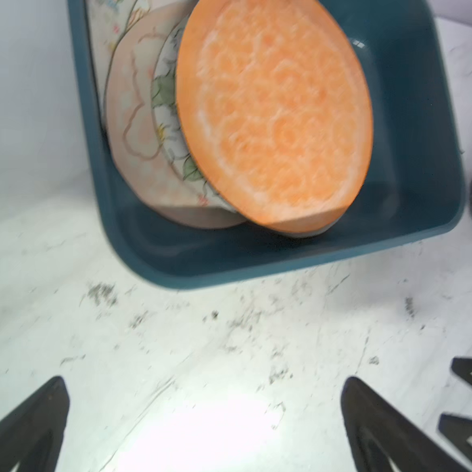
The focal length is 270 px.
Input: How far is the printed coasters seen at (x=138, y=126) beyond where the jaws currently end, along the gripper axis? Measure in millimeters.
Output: The printed coasters seen at (x=138, y=126) is 174 mm ahead.
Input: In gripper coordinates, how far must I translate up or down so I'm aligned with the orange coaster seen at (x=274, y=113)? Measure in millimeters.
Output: In the tool frame, the vertical correction needed to align with the orange coaster seen at (x=274, y=113) is 72 mm up.
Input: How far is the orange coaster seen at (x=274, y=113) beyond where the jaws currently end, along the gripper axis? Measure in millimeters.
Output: The orange coaster seen at (x=274, y=113) is 198 mm ahead.
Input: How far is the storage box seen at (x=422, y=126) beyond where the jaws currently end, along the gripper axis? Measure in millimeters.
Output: The storage box seen at (x=422, y=126) is 261 mm ahead.
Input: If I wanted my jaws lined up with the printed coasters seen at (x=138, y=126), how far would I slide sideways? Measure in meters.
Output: Just about 0.06 m to the left.
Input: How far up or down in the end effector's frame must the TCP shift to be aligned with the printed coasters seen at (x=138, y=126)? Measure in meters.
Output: For the arm to point straight at the printed coasters seen at (x=138, y=126), its up/down shift in the end effector's frame is 0.06 m up.
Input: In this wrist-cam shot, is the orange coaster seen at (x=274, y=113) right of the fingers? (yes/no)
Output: yes
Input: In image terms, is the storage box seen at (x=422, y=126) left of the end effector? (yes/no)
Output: no
